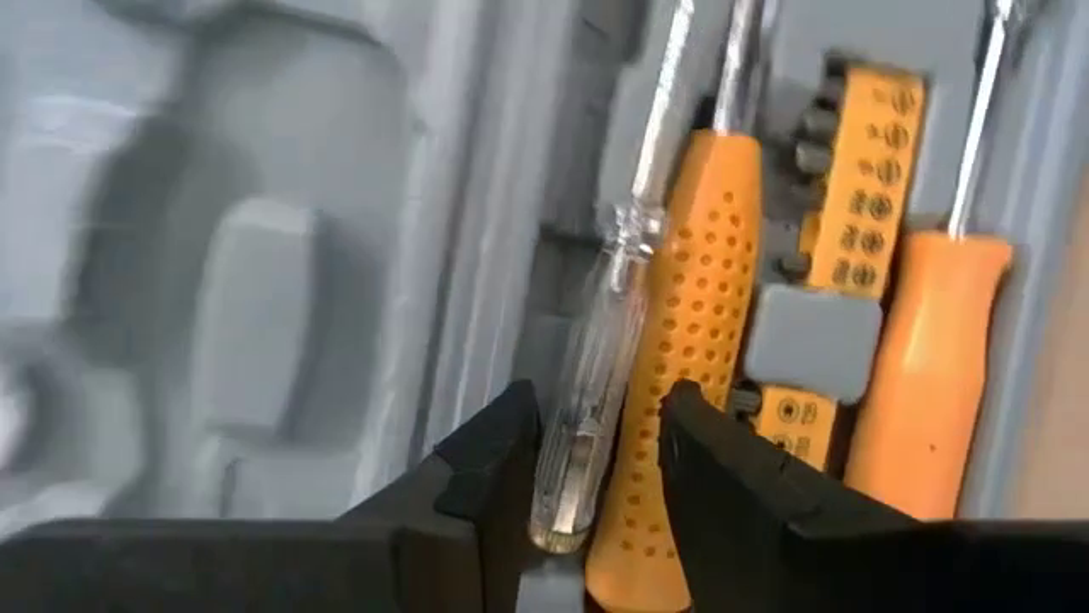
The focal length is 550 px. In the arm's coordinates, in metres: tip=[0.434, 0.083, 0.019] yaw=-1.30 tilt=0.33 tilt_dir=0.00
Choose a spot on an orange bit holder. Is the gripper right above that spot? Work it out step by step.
Orange bit holder: pixel (851, 189)
Going straight down, the gripper lands at: (599, 407)
Gap right in the picture ≈ 0.051 m
Gap up in the picture ≈ 0.043 m
Picture right, in the arm's axes = (cos(yaw), sin(yaw)) = (cos(-1.30), sin(-1.30)) = (0.267, -0.964)
Picture up, in the arm's axes = (-sin(yaw), cos(yaw)) = (0.964, 0.267)
Move = gap right * picture right + gap up * picture up = 0.051 * (0.267, -0.964) + 0.043 * (0.964, 0.267) = (0.055, -0.038) m
New position = tip + move = (0.434, 0.083) + (0.055, -0.038) = (0.489, 0.045) m
Distance to move = sqrt(0.055^2 + (-0.038)^2) = 0.067 m
Lined up (within 0.02 m)? 0.067 >= 0.02, so no
